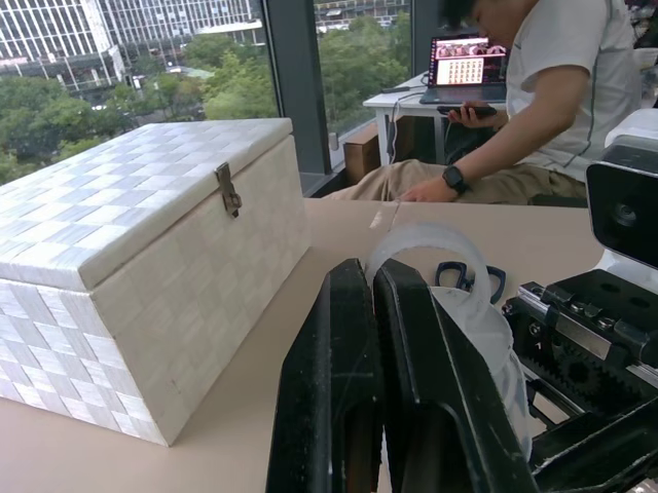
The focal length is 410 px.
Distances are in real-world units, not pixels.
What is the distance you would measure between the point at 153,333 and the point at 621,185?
0.931 feet

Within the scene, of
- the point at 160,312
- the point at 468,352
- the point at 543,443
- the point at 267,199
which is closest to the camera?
the point at 468,352

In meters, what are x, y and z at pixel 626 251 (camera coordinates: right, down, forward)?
(0.095, 0.002, 0.130)

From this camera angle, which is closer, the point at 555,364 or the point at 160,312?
the point at 555,364

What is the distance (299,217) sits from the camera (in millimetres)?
502

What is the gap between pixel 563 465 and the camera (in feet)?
0.34

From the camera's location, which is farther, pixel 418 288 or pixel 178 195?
pixel 178 195

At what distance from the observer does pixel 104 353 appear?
274mm

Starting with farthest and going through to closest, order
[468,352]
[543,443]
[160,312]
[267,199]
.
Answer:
[267,199]
[160,312]
[543,443]
[468,352]

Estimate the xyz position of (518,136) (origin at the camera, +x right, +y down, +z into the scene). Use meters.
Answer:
(0.405, -0.236, 0.872)

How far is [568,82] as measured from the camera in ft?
2.75

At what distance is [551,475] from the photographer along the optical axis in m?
0.10

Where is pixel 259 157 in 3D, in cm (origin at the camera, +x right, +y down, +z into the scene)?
(-6.9, -8.9, 41.2)

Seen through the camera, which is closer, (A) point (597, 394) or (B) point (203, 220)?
(A) point (597, 394)

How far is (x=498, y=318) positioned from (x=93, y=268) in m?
0.23

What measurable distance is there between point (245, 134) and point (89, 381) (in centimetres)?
26.6

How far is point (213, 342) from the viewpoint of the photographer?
35.9cm

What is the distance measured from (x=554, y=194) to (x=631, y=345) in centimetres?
90.9

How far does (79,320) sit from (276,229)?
22.5 centimetres

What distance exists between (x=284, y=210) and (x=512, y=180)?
661 millimetres

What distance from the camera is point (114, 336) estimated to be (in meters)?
0.26

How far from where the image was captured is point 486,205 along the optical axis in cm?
60.3

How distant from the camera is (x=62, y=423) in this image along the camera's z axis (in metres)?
0.34
